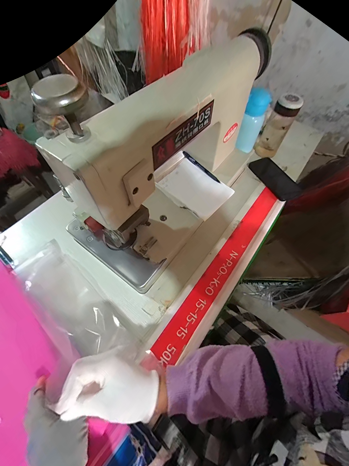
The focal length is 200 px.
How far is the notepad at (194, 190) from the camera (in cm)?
52.3
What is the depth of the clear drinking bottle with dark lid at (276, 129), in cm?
60.2
